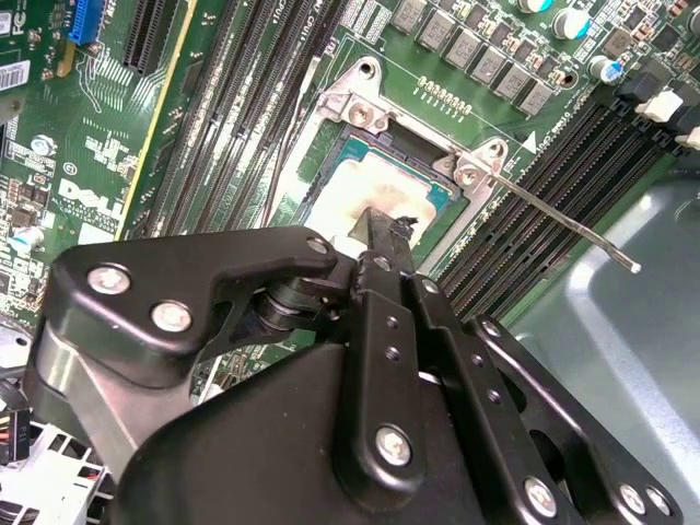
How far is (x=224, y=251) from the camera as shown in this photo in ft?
0.298

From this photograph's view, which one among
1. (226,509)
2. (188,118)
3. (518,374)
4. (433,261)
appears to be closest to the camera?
(226,509)

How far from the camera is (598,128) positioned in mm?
155

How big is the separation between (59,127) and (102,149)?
0.62 inches

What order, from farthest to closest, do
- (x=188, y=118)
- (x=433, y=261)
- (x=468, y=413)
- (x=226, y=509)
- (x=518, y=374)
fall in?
(x=433, y=261)
(x=188, y=118)
(x=518, y=374)
(x=468, y=413)
(x=226, y=509)

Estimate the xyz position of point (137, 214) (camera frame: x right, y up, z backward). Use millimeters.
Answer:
(-76, 16, -155)

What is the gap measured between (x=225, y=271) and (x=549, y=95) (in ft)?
0.427

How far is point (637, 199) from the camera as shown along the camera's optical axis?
0.174 m

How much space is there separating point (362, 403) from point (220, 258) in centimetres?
4.2

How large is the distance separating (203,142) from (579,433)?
0.482 ft

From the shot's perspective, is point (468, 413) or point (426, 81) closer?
point (468, 413)

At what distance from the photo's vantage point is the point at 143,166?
0.133 metres

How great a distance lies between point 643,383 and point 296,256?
12.6cm

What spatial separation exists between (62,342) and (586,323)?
6.97 inches

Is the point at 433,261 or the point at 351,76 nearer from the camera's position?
the point at 351,76

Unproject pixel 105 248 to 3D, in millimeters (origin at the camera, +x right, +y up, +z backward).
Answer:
(-42, 2, -74)

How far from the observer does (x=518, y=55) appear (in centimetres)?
14.2

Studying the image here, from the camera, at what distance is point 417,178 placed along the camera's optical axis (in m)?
0.160

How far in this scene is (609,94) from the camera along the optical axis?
147mm

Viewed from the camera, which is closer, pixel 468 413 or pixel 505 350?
pixel 468 413

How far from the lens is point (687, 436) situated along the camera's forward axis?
0.125 meters

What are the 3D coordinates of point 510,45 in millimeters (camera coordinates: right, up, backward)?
(53, 71, -141)

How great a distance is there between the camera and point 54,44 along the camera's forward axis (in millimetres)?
127
